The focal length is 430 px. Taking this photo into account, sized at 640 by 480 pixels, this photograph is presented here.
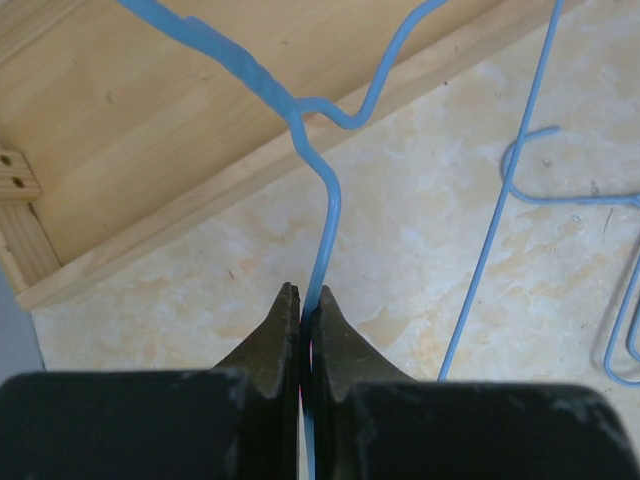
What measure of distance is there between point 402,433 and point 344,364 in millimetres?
50

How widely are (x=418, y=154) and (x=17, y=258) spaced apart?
13.39 inches

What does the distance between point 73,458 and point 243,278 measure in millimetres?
344

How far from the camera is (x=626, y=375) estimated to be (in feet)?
1.064

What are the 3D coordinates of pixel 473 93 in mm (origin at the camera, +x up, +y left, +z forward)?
(111, -116, 330)

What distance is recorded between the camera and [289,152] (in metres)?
0.305

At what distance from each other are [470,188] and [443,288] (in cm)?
8.0

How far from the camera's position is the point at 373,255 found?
350 mm

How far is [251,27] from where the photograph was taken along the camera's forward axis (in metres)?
0.350

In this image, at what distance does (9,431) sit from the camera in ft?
0.099

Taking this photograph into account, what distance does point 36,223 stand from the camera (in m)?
0.388

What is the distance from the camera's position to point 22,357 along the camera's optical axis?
0.417m

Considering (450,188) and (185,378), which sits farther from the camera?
(450,188)

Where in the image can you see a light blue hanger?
[331, 210]

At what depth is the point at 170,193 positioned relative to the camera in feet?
1.212

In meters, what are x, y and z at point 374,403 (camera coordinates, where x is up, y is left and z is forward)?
(-0.013, -0.004, 0.034)

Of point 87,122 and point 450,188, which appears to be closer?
point 450,188

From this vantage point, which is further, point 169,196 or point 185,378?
point 169,196
